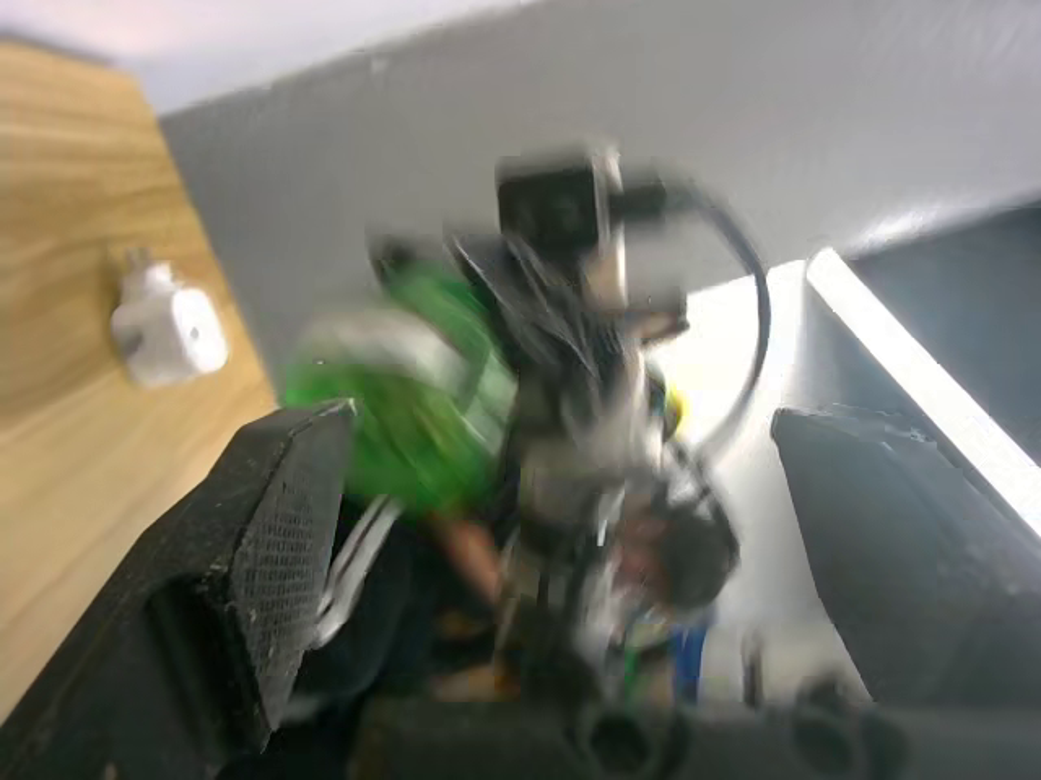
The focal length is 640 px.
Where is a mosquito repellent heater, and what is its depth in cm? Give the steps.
Position in the image: (168, 324)
Endpoints: (111, 332), (211, 299)
Size in pixels = sqrt((211 - 111)^2 + (332 - 299)^2) = 105 px
True size: about 6.0 cm
Depth = focal length * true size / size in pixels = 640 * 6.0 / 105 = 36.6 cm
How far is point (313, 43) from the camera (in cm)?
58.9
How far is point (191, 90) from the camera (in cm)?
60.2
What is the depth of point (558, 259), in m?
0.26
